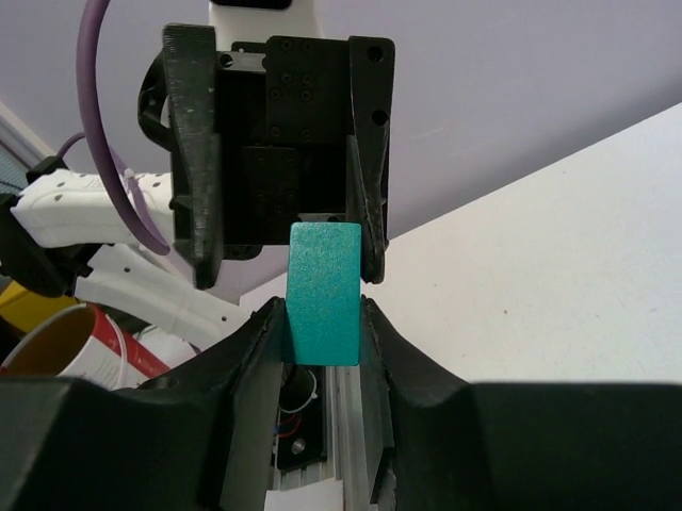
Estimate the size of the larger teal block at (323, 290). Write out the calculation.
Real size ≈ 4.9 cm
Opposite edges: (323, 223), (323, 365)
Size in pixels = 365 - 223 = 142 px
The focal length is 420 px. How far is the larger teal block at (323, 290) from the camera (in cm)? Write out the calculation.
Depth = focal length × real size / size in pixels = 420 × 4.9 / 142 = 14.5 cm
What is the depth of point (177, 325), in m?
0.475
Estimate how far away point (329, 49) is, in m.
0.196
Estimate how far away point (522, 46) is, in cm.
62.0
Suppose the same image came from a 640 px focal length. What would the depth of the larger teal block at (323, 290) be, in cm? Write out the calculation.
Depth = focal length × real size / size in pixels = 640 × 4.9 / 142 = 22.1 cm
